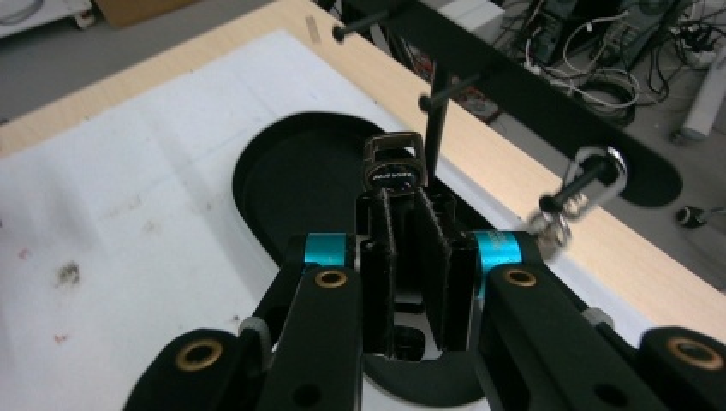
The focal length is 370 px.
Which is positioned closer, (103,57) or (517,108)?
(517,108)

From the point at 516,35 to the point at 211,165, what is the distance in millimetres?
1411

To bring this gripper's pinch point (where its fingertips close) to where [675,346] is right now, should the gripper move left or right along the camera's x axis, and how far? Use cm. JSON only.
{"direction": "right", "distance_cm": 3.8}

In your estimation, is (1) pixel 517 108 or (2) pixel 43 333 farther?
(2) pixel 43 333

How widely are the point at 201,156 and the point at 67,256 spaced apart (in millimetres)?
146

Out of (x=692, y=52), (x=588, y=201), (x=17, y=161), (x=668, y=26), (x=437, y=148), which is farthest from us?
(x=692, y=52)

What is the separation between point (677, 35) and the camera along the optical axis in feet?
4.73

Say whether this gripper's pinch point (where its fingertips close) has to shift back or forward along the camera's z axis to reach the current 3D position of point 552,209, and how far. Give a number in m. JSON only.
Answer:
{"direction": "forward", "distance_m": 0.032}

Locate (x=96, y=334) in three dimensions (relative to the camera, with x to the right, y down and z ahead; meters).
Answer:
(-0.209, 0.102, 0.291)

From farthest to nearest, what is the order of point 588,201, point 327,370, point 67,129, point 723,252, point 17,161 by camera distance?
point 723,252, point 67,129, point 17,161, point 588,201, point 327,370

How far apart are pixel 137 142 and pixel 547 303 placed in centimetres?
43.7

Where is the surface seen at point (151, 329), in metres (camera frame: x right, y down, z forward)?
(-0.166, 0.098, 0.292)

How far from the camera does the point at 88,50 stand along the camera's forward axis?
1.45 meters

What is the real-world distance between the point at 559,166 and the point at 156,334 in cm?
119.8

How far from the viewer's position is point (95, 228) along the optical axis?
0.34m

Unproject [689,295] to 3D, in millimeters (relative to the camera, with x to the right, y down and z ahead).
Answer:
(284, 77, 320)

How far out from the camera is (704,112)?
119.0 cm

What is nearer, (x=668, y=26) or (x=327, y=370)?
(x=327, y=370)

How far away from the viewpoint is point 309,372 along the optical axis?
5.0cm

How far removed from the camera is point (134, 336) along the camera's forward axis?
0.29m

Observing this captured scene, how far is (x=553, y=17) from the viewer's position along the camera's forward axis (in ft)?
4.21

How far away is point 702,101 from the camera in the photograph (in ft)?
3.99

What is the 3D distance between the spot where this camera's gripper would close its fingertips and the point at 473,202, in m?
0.26

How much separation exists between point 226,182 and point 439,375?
258mm

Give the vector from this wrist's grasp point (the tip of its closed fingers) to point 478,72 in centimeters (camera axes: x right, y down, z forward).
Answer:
(4.6, -7.1, 6.3)

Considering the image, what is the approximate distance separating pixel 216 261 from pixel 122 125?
21.4 centimetres

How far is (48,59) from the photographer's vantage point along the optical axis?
142.6cm
